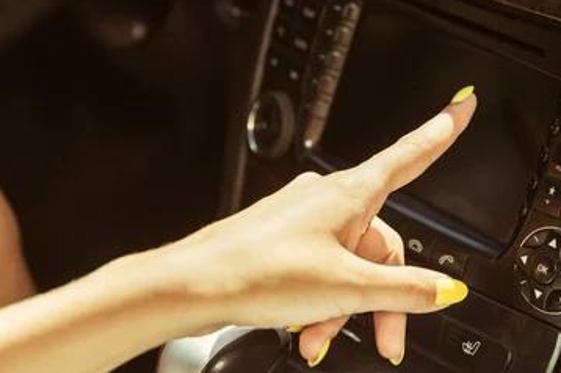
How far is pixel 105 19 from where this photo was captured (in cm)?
113

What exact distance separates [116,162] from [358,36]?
20.1 inches

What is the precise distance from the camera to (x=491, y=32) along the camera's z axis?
67 cm

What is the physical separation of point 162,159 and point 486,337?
0.54 m

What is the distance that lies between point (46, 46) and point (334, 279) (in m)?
0.78

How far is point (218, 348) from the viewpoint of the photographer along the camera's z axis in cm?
65

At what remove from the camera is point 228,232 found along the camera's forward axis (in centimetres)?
52

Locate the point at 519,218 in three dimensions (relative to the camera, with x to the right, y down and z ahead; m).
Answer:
(0.17, 0.02, 0.68)

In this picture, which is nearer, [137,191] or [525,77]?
[525,77]

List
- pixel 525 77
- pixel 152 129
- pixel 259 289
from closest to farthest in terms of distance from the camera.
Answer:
1. pixel 259 289
2. pixel 525 77
3. pixel 152 129

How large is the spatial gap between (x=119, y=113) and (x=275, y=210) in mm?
686

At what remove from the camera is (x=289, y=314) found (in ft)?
1.72

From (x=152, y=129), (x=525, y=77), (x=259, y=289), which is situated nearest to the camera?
(x=259, y=289)

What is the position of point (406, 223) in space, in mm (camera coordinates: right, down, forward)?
(97, 28, 722)

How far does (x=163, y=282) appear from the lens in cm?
50

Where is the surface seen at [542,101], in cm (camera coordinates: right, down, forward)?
(19, -6, 66)

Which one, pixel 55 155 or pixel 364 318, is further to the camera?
pixel 55 155

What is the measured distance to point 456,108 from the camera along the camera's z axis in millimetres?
596

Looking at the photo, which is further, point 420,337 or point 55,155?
point 55,155

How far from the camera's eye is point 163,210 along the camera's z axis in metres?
1.14

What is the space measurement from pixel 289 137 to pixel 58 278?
0.47 metres

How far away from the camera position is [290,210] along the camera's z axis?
521 millimetres

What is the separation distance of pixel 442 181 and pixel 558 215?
0.33ft
